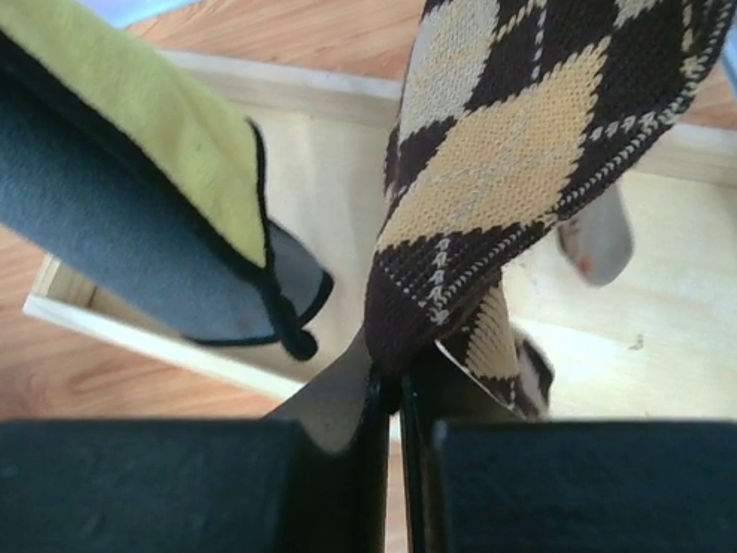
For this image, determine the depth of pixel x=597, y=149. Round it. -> It's roughly 0.07 m from the lens.
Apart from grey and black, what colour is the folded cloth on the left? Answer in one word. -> Yellow-green
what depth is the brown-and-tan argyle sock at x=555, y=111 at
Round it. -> Around 0.08 m.
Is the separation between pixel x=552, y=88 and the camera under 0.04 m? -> no
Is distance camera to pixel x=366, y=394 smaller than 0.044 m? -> no
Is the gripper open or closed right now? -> The gripper is closed, pinching the knit fabric between its fingers.
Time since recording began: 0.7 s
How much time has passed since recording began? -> 0.7 seconds have passed since recording began.
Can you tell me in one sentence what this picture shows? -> A gripper is holding a patterned knit item over a shallow wooden tray on a wood-look surface, with a folded grey and yellow-green cloth off to the left.
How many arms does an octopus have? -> Eight arms
